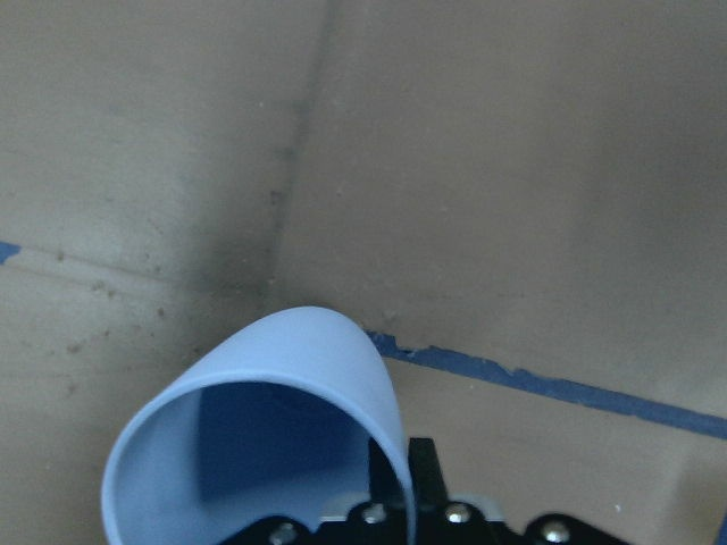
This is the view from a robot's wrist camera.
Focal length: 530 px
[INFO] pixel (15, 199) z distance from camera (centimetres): 22.0
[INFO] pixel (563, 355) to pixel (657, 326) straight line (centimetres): 4.5
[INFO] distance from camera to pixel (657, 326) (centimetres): 24.1
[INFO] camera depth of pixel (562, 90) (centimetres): 22.2
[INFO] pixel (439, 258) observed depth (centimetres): 23.1
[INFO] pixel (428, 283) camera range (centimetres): 23.3
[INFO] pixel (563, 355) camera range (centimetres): 24.1
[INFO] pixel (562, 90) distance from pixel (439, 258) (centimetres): 8.8
